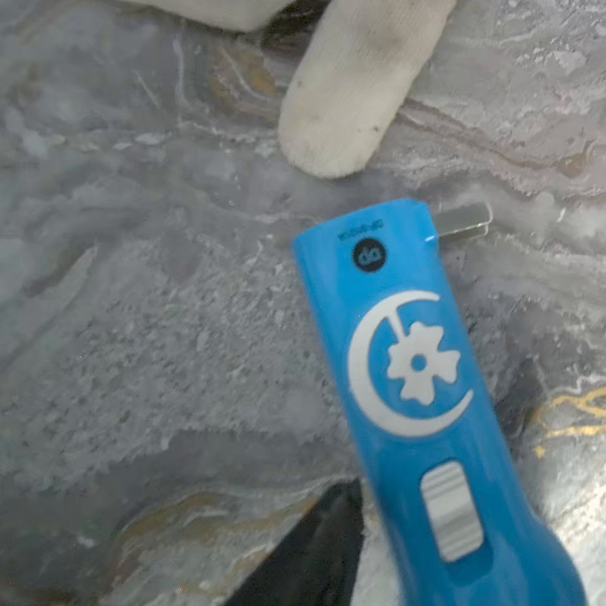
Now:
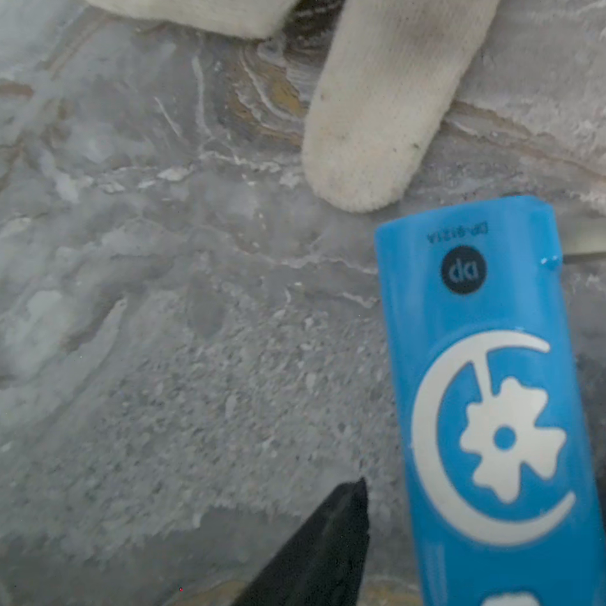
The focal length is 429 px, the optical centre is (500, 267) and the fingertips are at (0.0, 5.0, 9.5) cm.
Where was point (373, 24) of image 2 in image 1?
[346, 32]
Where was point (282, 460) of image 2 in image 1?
[251, 384]
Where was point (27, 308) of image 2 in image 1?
out of view
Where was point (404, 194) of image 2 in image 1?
[365, 166]
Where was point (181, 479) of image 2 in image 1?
[149, 407]
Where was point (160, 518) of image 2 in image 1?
[127, 444]
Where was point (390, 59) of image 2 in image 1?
[358, 60]
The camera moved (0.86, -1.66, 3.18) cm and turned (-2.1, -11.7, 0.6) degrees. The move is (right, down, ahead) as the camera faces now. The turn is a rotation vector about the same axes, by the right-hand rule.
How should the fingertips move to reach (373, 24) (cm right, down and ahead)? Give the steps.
Match in image 1: (346, 32)
Lens distortion: small
With the camera's turn undone = (346, 32) rotated by (2.1, 11.7, -0.6) degrees = (435, 25)
Disparity in x = 435 - 373 = 62 px
Pixels from centre = 435 - 500 = -65 px
Depth = (focal length * move right - pixels from centre * move ahead) / disparity = (429 * 0.86 - (-65) * 3.18) / 62 = (368.94 - (-206.7)) / 62 = 575.64 / 62 = 9.3 cm
Right of the camera ≈ -2.8 cm
Down from the camera ≈ -4.9 cm
From the fingertips = (right, down, depth) - fingertips = (-2.8, -4.9, 9.3) - (0.0, 5.0, 9.5) = (-2.8, -9.9, -0.2) cm
Would closing now pinch that exact spot? no
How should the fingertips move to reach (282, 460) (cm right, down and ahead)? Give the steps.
Match in image 1: (251, 384)
Lens distortion: small
With the camera's turn undone = (251, 384) rotated by (2.1, 11.7, -0.6) degrees = (360, 360)
Disparity in y = 360 - 460 = -100 px
Pixels from centre = 360 - 267 = 93 px
Depth = (focal length * move down - pixels from centre * move ahead) / disparity = (429 * (-1.66) - 93 * 3.18) / (-100) = (-712.14 - 295.74) / (-100) = -1007.88 / (-100) = 10.1 cm
Right of the camera ≈ -5.1 cm
Down from the camera ≈ 4.3 cm
From the fingertips = (right, down, depth) - fingertips = (-5.1, 4.3, 10.1) - (0.0, 5.0, 9.5) = (-5.1, -0.7, 0.6) cm
Would closing now pinch that exact spot? no
